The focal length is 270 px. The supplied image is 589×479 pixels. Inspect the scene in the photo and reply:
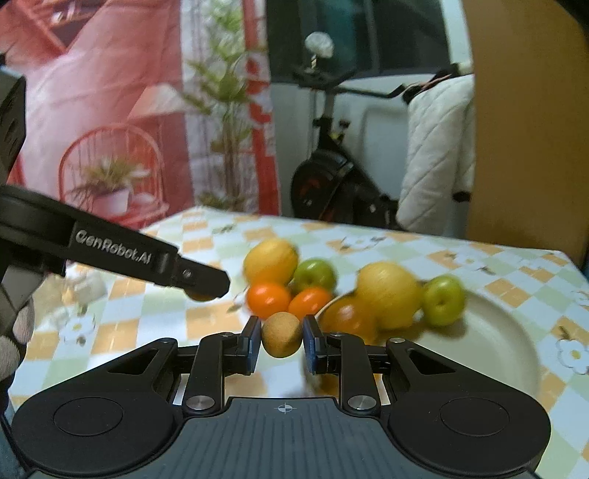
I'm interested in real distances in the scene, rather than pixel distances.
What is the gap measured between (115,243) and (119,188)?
3.173 ft

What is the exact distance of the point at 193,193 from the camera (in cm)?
103.6

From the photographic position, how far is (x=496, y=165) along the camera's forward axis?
1.425 ft

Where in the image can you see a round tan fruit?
(282, 335)

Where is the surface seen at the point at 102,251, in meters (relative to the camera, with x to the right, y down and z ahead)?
(-0.065, -0.002, 0.083)

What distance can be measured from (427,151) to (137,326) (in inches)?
31.19

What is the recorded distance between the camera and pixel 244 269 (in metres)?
0.297

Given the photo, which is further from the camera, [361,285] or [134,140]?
[134,140]

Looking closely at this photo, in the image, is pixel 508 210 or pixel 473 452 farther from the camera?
pixel 508 210

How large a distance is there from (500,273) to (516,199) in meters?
0.263

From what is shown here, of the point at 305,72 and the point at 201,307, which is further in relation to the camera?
the point at 305,72

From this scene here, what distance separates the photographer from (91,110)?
2.216ft

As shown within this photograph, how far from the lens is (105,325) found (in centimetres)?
26.4

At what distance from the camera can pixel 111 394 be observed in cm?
5.3

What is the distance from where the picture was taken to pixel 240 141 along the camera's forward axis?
106.3 centimetres

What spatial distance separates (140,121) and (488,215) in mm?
1104

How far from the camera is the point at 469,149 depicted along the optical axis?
60.3 cm

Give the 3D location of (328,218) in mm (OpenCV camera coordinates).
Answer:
(222, -203, 1367)
